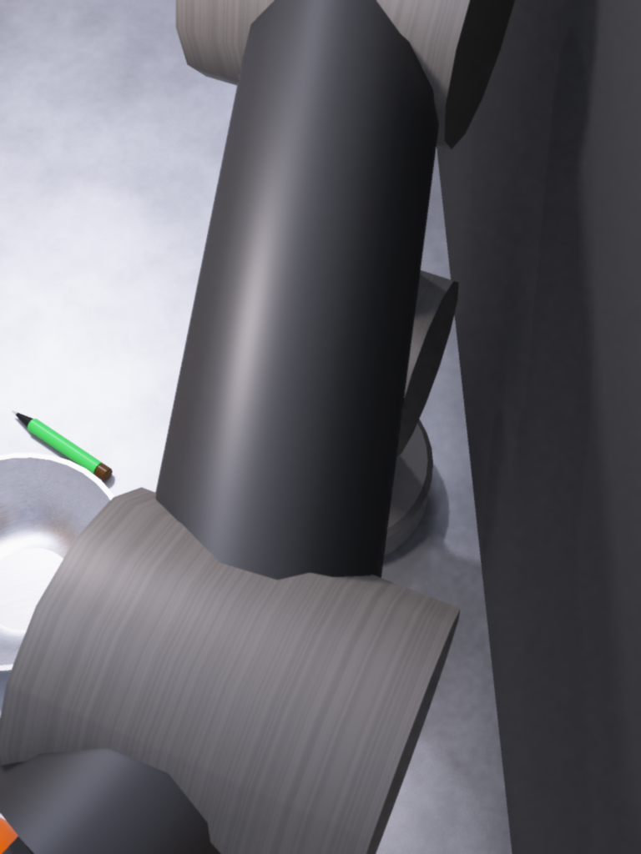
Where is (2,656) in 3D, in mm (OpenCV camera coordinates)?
(-194, 140, 699)

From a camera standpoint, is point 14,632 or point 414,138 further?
point 14,632

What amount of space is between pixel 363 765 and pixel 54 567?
1.561 ft

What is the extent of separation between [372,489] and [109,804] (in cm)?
12.2

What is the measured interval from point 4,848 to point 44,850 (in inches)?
12.82

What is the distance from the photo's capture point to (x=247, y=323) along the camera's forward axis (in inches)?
14.46

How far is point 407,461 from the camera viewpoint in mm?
748

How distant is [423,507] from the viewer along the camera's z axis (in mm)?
750

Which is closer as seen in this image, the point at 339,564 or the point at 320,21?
the point at 339,564

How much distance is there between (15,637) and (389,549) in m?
0.24

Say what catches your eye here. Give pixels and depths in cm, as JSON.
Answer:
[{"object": "pen", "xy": [66, 446], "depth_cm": 78.2}]

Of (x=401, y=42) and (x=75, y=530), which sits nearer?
(x=401, y=42)

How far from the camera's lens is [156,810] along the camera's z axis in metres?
0.31

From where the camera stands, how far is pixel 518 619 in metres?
0.62

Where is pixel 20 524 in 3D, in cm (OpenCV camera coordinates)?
(-19.7, 6.4, 75.2)

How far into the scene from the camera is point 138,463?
2.582ft

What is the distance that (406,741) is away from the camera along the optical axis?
0.30 meters

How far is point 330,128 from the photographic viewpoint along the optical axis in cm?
38.9
